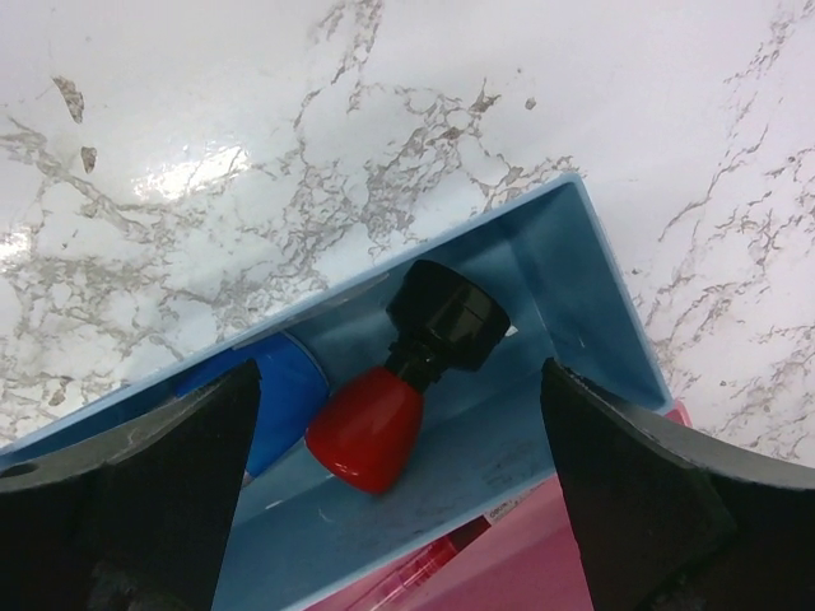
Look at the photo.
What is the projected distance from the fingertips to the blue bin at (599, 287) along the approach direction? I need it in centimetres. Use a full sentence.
The approach-axis offset between the TCP and the blue bin at (599, 287) is 1.9 centimeters.
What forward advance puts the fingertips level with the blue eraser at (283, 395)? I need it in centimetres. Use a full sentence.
Along the tool axis, the blue eraser at (283, 395) sits beyond the tool tip by 0.9 centimeters.
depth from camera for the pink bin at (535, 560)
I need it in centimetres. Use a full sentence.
The camera sees the pink bin at (535, 560) at a depth of 20.9 centimeters.
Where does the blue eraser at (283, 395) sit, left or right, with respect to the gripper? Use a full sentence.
In this image, the blue eraser at (283, 395) sits on the gripper's left.
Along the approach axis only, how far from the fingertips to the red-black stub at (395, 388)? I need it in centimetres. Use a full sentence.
The red-black stub at (395, 388) lies ahead of the gripper tips, along the gripper axis, by 0.5 centimeters.
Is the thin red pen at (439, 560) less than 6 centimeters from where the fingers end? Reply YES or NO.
NO.
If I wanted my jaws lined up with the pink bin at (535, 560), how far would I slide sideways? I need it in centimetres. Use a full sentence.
The lateral offset of the pink bin at (535, 560) from the gripper fingertips is 5.7 centimeters to the right.
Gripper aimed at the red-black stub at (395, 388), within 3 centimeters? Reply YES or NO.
YES.
